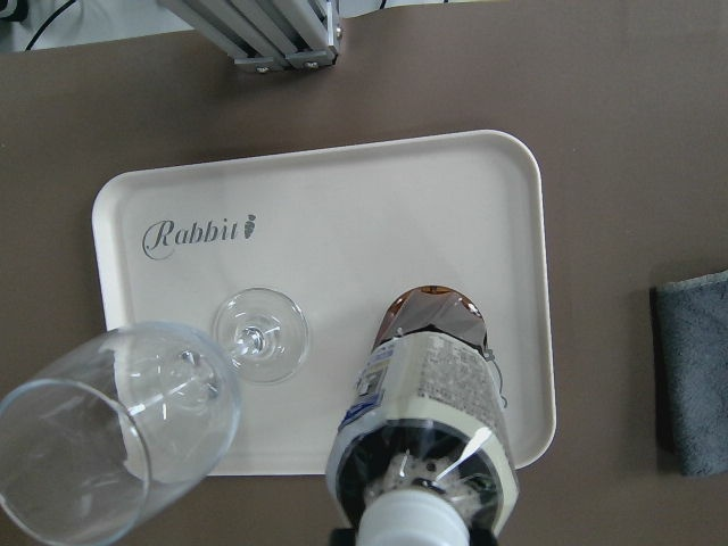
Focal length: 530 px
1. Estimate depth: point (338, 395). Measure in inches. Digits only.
14.6
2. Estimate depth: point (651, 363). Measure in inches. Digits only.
13.4
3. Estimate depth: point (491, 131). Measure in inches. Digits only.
13.2
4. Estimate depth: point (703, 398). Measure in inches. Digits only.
12.8
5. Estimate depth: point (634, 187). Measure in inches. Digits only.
13.0
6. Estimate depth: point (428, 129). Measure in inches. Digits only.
13.6
